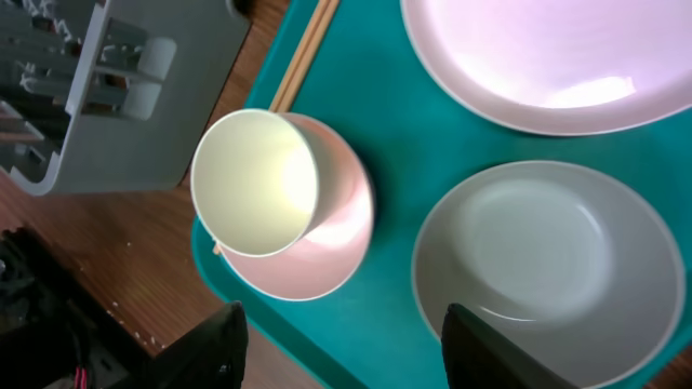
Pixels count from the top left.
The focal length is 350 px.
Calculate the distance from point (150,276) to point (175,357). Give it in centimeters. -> About 32.6 cm
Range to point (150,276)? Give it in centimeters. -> About 34.4 cm
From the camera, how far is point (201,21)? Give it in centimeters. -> About 23.8 cm
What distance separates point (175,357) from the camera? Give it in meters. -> About 0.064 m
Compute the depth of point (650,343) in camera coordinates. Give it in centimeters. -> About 16.1 cm
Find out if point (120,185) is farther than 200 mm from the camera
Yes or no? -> Yes
